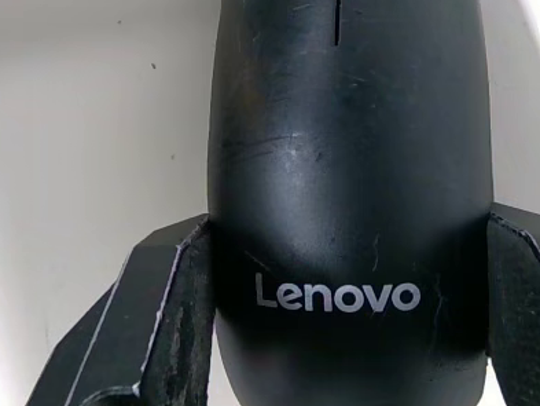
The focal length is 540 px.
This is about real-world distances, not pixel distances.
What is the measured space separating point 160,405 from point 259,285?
1.10 inches

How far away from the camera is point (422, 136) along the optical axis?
86 millimetres

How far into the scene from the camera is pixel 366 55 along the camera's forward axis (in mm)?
88

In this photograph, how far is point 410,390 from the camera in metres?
0.084

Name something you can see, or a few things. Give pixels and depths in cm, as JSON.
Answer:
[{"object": "black mouse", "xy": [342, 141], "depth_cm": 8.5}]

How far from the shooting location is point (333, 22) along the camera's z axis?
0.293 ft

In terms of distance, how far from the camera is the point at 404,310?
0.266 ft

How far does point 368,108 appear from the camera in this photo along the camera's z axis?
8.6cm

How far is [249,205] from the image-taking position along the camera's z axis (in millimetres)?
88

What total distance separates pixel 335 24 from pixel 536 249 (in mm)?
48

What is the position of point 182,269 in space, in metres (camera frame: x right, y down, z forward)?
(-0.012, 0.009, 0.075)

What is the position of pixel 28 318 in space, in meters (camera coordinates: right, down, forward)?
(-0.065, 0.031, 0.147)

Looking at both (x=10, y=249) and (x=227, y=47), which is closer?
(x=227, y=47)

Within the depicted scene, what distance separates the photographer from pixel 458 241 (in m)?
0.084

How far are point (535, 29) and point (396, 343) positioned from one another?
0.315ft

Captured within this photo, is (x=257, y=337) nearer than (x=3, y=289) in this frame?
Yes

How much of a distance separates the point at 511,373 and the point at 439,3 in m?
0.063

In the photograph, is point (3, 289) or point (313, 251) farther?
point (3, 289)
